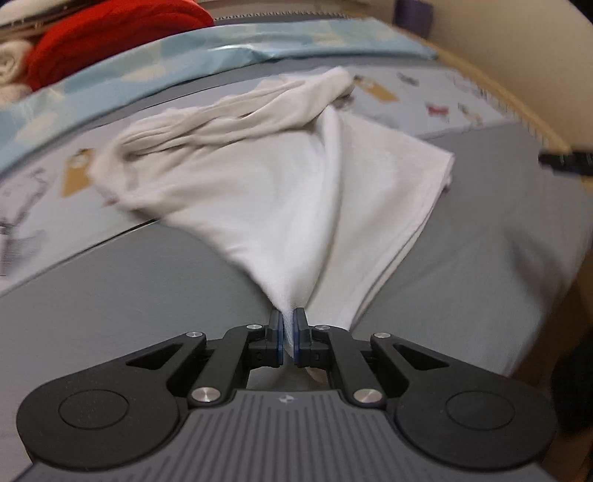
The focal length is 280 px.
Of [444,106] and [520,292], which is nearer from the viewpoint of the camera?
[520,292]

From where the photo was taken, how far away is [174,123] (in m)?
0.338

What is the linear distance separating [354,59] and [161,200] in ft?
2.124

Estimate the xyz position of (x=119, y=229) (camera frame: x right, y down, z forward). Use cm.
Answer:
(-20.1, -2.2, 28.4)

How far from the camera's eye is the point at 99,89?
1.511 feet

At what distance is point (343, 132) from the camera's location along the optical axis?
355 millimetres

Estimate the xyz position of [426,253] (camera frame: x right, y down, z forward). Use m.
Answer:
(0.150, 0.005, 0.276)

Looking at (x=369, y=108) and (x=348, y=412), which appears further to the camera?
(x=369, y=108)

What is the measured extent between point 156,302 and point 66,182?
29.3cm

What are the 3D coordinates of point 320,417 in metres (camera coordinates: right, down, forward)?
(0.007, 0.038, 0.054)

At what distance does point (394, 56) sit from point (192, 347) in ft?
3.118

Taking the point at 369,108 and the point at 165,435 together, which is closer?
the point at 165,435

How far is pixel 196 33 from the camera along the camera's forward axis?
552mm

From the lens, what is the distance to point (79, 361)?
0.648ft

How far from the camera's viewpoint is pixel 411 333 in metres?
0.231

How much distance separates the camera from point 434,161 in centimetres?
33.5

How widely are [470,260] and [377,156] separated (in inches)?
6.86

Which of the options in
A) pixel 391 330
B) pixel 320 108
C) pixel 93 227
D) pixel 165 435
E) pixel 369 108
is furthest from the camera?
pixel 369 108

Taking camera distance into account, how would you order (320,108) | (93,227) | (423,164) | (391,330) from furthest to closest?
1. (320,108)
2. (423,164)
3. (93,227)
4. (391,330)

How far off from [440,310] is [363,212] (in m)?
0.129

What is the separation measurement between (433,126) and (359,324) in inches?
16.70

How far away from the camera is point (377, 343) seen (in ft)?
0.292

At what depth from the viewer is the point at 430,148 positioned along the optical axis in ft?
1.144
